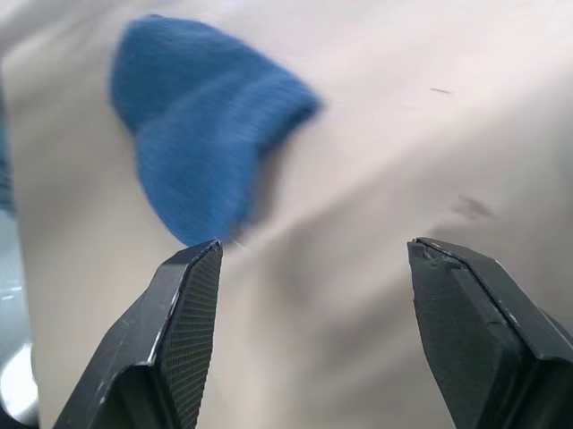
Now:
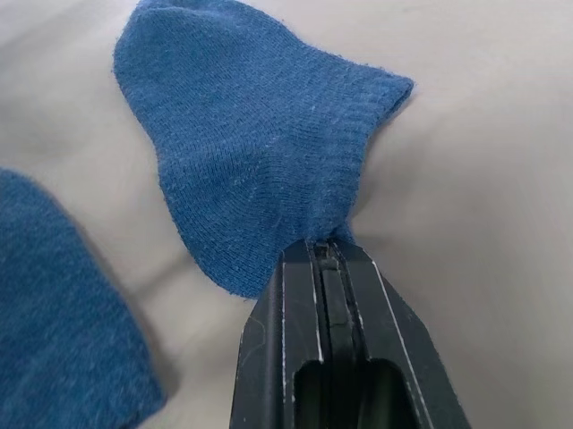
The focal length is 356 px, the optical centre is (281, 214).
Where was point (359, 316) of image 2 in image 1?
on the gripper
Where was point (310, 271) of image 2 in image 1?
on the gripper
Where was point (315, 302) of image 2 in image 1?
on the gripper
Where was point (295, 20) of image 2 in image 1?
out of view
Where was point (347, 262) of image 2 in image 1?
on the gripper
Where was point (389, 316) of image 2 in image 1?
on the gripper
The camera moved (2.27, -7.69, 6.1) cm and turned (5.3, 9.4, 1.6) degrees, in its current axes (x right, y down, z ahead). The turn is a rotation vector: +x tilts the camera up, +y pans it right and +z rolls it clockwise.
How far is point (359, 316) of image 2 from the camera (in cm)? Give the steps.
In image 1: it moves with the camera, so can't triangulate
Estimated depth: about 6.2 cm
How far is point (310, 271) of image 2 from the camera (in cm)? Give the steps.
In image 1: it moves with the camera, so can't triangulate
Estimated depth: about 7.5 cm
